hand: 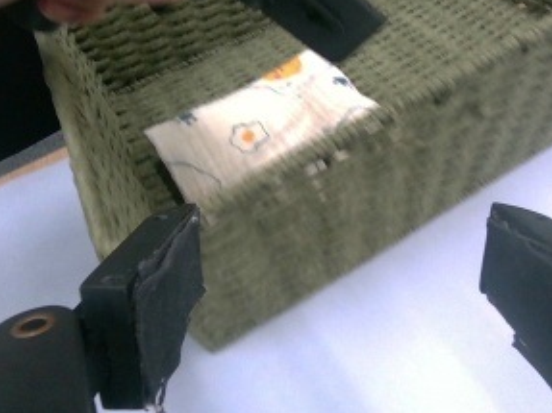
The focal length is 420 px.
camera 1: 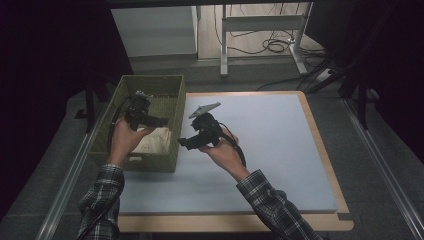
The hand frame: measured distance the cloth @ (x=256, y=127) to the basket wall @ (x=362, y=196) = 13.0 cm
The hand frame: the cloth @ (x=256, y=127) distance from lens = 29.9 cm
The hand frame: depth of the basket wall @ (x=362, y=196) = 19.3 cm
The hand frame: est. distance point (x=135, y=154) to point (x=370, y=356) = 22.5 cm
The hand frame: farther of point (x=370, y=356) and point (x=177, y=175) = point (x=177, y=175)
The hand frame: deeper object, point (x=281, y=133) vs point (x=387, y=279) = point (x=281, y=133)
